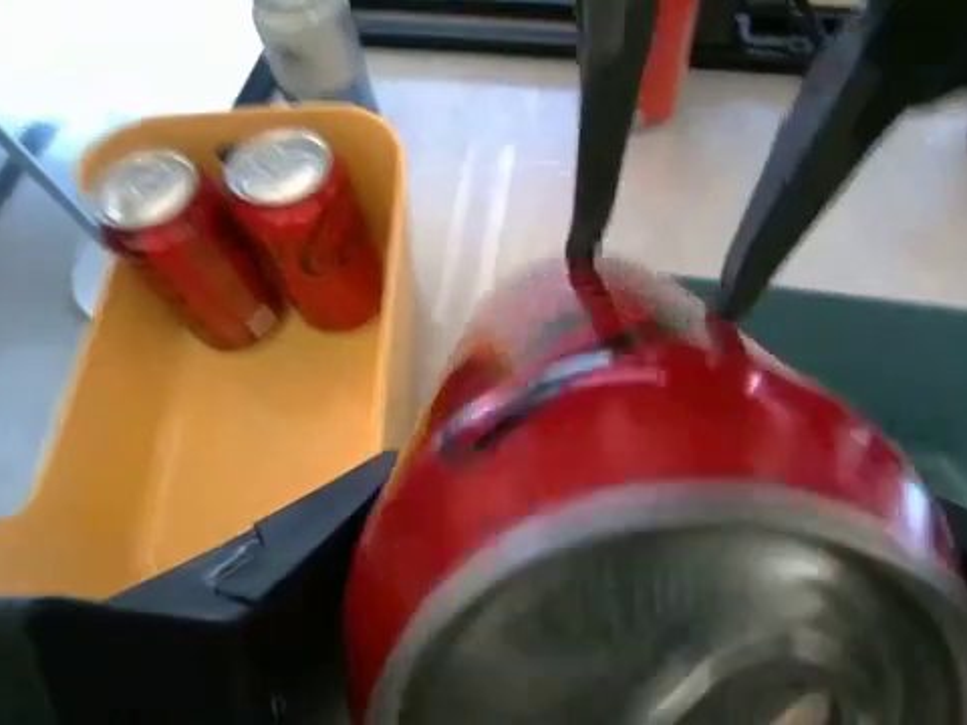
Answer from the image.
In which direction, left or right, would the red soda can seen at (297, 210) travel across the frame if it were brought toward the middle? Right
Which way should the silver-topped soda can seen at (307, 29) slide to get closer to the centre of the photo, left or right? Right
